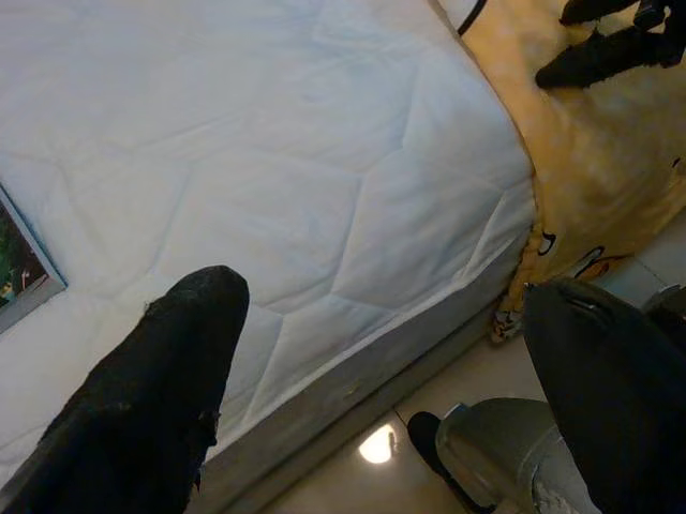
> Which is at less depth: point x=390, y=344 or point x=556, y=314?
Point x=556, y=314
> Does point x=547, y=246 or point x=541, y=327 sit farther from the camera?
Point x=547, y=246
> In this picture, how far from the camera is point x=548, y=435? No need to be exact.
Roughly 12 inches
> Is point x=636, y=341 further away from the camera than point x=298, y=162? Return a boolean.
False
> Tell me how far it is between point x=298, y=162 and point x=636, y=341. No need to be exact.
Roughly 11 inches
